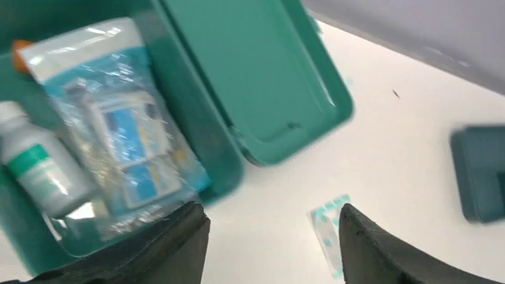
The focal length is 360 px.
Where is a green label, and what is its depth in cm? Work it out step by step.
Pixel: (27, 160)
Edges: (11, 170), (44, 149)
Size in pixels = √((44 − 11)² + (170 − 149)²) = 39 px
Actual size ≈ 3.0 cm
Distance from the camera = focal length × actual size / size in pixels = 360 × 3.0 / 39 = 27.7 cm
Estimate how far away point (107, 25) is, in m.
0.309
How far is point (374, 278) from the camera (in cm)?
8.6
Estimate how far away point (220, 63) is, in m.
0.333
